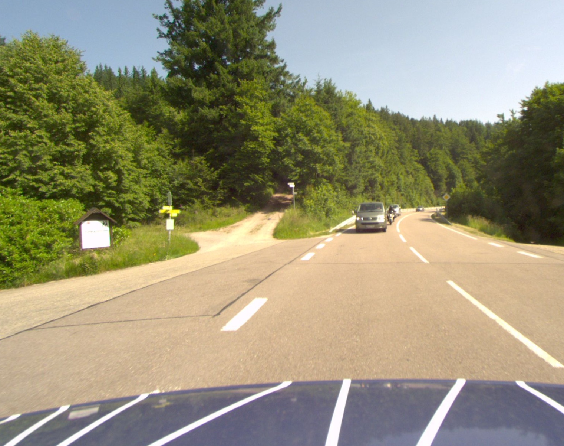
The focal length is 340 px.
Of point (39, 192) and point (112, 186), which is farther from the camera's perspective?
point (112, 186)

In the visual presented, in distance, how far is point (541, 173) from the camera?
25768 mm

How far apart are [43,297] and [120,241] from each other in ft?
22.0

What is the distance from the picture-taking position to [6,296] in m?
13.2

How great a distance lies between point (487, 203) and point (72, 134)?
3431 centimetres

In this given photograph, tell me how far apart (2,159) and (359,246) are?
1597cm

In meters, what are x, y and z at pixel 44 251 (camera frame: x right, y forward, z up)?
(-8.87, 15.33, -1.06)

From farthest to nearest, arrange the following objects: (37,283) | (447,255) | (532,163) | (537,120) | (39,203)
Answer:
(537,120)
(532,163)
(39,203)
(37,283)
(447,255)

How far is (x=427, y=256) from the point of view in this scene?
10.8m

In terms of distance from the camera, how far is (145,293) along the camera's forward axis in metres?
8.37

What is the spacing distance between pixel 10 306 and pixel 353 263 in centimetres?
905

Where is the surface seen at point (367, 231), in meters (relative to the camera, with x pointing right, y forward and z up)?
(6.18, 22.96, -0.58)

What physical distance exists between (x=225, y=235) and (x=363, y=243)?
10.7 m

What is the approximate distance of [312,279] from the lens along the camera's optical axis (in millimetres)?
8150

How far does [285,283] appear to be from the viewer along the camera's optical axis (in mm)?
7823

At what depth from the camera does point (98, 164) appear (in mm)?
23422

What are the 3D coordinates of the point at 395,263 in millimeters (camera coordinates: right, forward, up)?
(3488, 9690, -1222)

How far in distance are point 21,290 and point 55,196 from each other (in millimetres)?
5740

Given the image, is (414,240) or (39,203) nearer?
(414,240)

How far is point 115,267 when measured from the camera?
50.6 feet

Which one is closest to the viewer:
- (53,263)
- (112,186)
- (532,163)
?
(53,263)

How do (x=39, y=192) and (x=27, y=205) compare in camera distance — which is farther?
(x=39, y=192)

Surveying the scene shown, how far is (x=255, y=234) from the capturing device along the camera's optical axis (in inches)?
888
